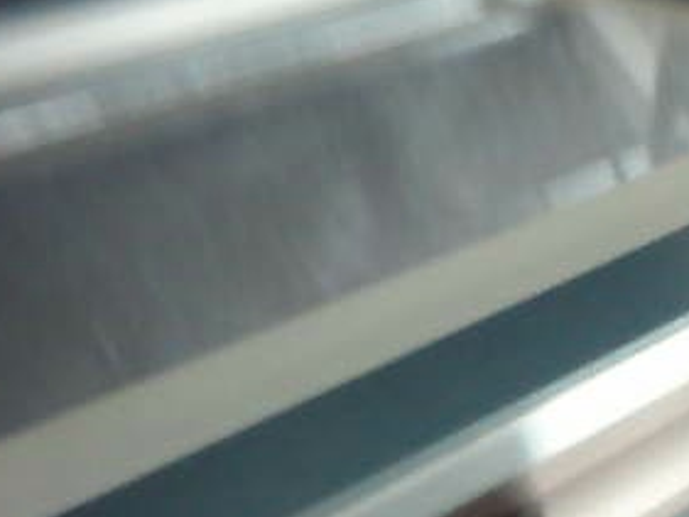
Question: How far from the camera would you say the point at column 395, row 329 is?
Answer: approximately 13.8 cm

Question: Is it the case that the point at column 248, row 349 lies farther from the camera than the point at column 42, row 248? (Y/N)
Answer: N

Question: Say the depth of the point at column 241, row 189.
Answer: approximately 25.1 cm

